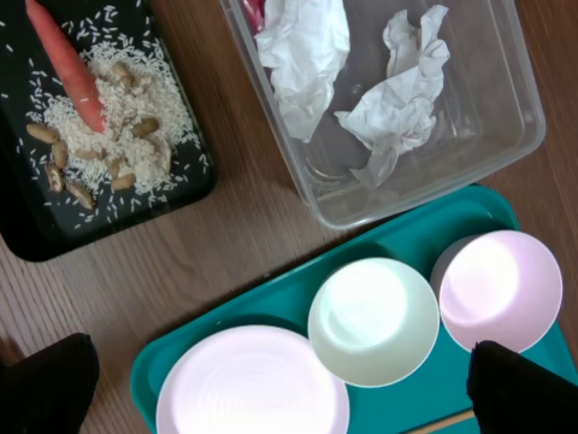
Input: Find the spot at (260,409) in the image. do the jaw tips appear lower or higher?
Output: Higher.
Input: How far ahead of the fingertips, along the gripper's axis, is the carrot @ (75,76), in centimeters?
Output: 26.8 centimetres.
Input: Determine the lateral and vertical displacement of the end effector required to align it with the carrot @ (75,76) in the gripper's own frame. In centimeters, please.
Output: Left 17.4 centimetres, up 3.6 centimetres.
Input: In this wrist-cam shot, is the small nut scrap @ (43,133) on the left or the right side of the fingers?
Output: Left.
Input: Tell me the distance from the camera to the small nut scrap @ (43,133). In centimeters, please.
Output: 34.2 centimetres.
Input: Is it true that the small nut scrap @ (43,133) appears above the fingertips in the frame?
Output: Yes.
